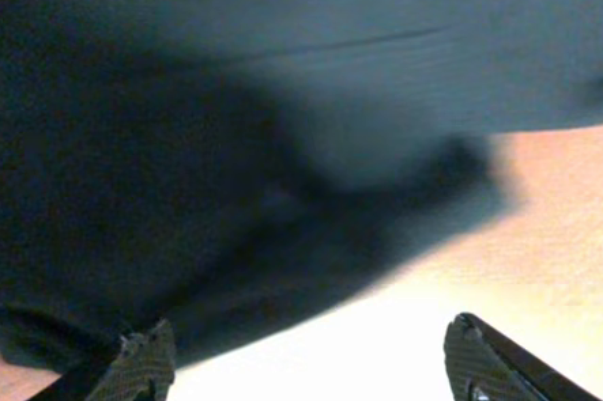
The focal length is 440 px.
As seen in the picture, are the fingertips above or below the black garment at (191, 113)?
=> below
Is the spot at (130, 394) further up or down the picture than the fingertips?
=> down
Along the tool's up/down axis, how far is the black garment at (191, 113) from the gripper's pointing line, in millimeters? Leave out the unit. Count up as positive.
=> +29
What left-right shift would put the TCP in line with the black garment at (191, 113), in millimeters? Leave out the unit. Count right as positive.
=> -38
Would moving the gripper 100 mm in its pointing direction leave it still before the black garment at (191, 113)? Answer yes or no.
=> no
